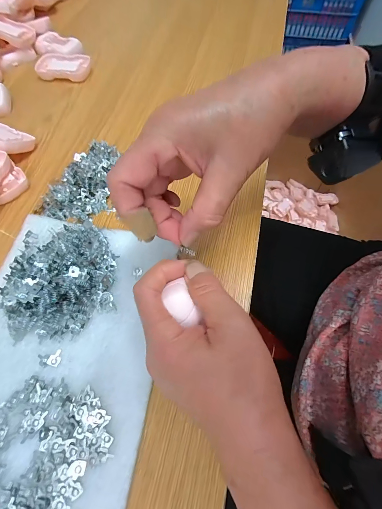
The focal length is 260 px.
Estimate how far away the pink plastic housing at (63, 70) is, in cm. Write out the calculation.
Edge pixels: (34, 67), (91, 68)
Real size ≈ 9.7 cm
Size in pixels = √((91 − 34)² + (68 − 67)²) = 57 px
Distance from the camera = focal length × real size / size in pixels = 260 × 9.7 / 57 = 44.2 cm
